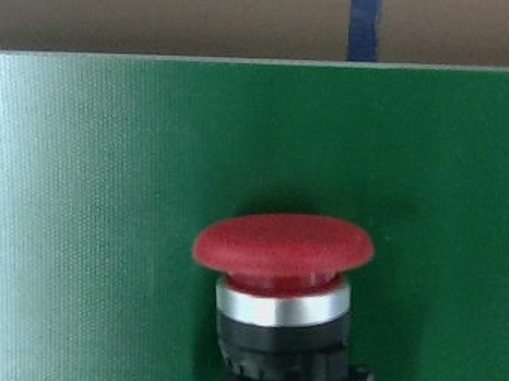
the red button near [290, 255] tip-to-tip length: 4.0 cm
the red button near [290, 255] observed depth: 15.1 cm
